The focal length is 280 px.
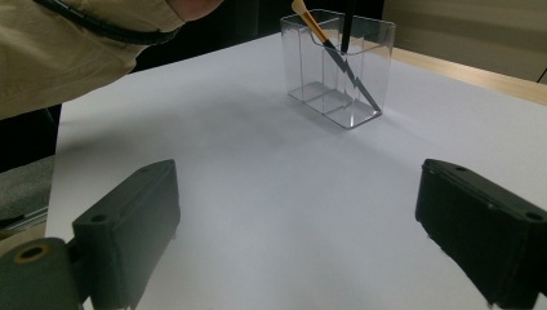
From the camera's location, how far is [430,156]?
263 mm

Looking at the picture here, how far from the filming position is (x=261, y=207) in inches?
9.36

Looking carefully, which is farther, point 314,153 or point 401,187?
point 314,153

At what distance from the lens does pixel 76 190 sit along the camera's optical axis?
0.931 feet

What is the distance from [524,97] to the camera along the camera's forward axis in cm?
35.6

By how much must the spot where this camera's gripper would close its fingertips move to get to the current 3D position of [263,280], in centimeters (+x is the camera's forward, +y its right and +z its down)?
(7.3, -1.5, 7.5)

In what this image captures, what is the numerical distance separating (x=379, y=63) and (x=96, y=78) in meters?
0.30

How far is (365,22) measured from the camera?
0.30 metres

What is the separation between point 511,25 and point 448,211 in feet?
4.62

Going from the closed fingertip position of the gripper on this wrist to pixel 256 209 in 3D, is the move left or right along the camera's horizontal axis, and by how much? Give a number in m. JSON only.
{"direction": "left", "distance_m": 0.023}

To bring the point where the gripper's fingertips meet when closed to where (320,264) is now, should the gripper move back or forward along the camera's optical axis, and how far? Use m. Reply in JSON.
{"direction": "forward", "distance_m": 0.078}

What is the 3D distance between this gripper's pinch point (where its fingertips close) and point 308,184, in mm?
143

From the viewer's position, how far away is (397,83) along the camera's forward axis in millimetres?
387

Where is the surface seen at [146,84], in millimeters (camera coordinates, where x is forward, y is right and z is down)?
(494, -224, -125)

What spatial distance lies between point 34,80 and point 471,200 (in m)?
0.36

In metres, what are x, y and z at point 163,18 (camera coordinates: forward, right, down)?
(0.267, -0.105, -0.131)

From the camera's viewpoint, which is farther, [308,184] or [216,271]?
[308,184]

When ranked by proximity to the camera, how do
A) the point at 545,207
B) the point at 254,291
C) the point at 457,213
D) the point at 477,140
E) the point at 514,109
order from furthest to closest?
the point at 514,109 > the point at 477,140 > the point at 545,207 > the point at 254,291 > the point at 457,213

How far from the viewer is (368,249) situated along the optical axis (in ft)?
0.64

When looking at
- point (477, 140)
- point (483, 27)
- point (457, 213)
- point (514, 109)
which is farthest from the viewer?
point (483, 27)

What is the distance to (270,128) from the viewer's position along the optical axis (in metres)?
0.33

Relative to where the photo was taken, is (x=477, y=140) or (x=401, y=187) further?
(x=477, y=140)

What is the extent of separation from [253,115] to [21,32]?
0.24 metres

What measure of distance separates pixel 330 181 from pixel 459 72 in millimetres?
333

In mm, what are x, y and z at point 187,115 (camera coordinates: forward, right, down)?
(384, -116, -54)

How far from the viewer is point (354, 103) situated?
297mm

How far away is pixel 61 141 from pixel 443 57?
1.50 meters
